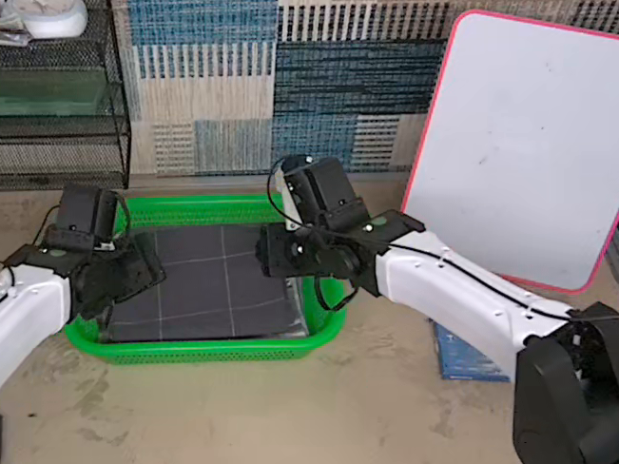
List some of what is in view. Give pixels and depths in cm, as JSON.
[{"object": "white round bowl", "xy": [46, 13], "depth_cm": 90.8}, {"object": "black wire shelf", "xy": [47, 114], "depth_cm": 94.8}]
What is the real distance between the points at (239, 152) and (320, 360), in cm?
40.7
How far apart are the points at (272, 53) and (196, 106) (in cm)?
15.1
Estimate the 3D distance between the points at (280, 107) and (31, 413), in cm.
59.7
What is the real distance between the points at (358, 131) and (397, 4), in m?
0.23
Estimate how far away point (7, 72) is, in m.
1.08
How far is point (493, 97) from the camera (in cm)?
96.1
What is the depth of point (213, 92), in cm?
113.9
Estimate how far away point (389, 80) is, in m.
1.13
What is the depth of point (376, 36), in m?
1.07
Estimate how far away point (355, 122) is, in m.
1.19
